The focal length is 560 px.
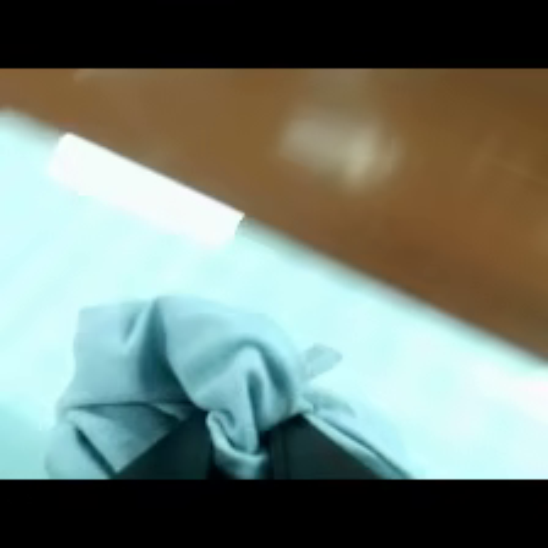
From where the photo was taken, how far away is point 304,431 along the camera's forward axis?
0.161m
